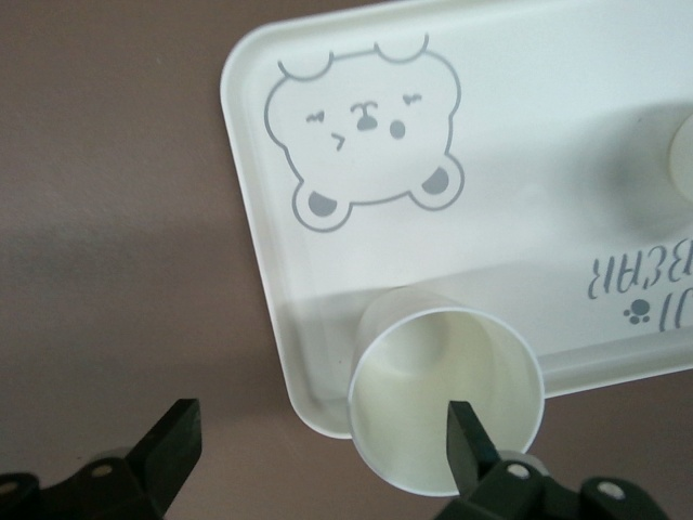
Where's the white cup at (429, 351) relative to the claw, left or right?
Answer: Right
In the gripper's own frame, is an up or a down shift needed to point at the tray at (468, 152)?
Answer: Up
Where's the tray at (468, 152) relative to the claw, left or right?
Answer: Right
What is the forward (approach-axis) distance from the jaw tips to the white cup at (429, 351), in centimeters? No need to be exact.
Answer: 8 centimeters
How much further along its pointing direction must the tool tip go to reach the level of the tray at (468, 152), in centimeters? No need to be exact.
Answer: 7 centimeters
